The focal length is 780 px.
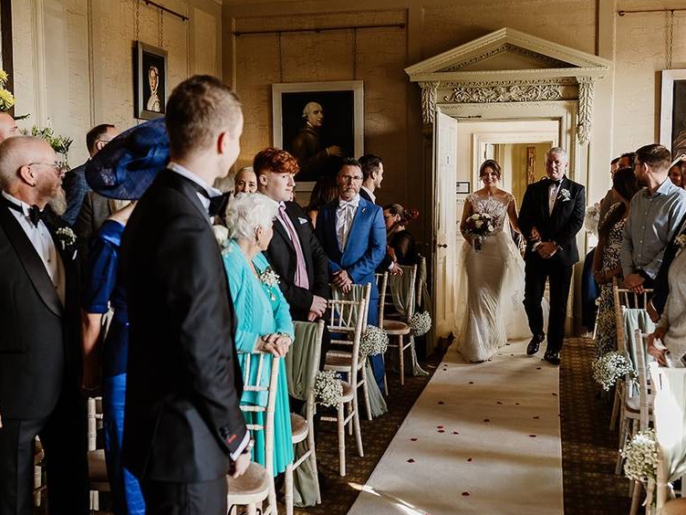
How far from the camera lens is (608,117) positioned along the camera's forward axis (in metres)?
8.13

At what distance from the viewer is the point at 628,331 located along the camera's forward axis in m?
4.06

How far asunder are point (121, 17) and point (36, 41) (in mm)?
1484

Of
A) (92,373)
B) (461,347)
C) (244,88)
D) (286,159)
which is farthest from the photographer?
(244,88)

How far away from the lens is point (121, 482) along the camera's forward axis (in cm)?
255

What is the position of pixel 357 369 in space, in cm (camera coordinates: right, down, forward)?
(9, 69, 482)

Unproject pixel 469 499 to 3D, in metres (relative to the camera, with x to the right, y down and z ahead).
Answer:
(0.66, 1.27, 4.07)

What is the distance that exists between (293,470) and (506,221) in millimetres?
4214

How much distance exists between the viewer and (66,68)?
20.9ft

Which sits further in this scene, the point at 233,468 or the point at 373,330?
the point at 373,330

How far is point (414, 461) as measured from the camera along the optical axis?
4.65 metres

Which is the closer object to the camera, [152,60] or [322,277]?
[322,277]

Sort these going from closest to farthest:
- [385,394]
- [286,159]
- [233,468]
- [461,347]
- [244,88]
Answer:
1. [233,468]
2. [286,159]
3. [385,394]
4. [461,347]
5. [244,88]

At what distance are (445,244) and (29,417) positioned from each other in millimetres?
5736

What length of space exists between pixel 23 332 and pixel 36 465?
137 cm

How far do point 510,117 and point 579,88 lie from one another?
0.74m

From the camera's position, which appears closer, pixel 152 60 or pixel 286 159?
pixel 286 159

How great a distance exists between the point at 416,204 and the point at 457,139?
105 cm

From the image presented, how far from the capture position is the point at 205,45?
28.8ft

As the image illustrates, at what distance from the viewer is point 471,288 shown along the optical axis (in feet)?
24.1

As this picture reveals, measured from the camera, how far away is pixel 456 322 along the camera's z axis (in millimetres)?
8548

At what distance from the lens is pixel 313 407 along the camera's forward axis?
3.97 meters

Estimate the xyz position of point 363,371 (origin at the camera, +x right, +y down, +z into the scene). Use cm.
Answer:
(14, 78, 531)
